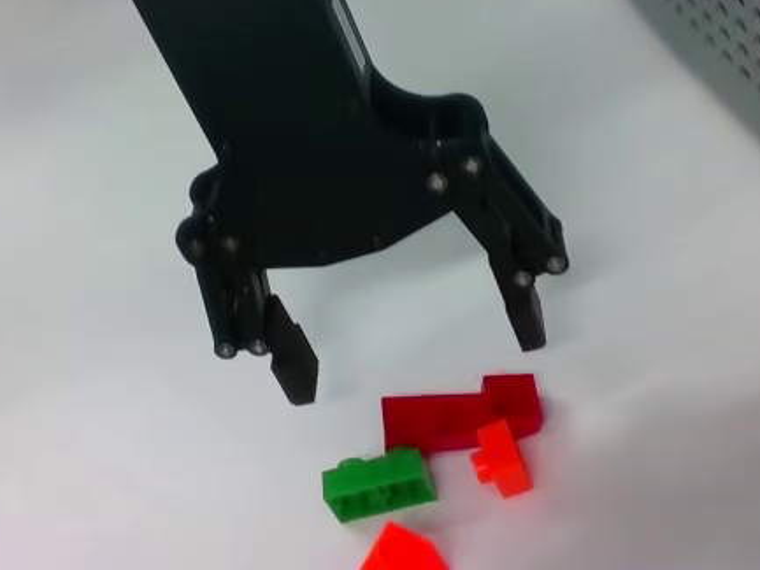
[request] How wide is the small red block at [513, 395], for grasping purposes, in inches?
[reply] 0.6 in wide.
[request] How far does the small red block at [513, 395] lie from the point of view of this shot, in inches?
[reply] That's 12.7 in.
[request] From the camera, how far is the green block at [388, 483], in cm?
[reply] It's about 30.7 cm away.
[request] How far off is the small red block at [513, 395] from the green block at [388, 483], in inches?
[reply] About 1.8 in.
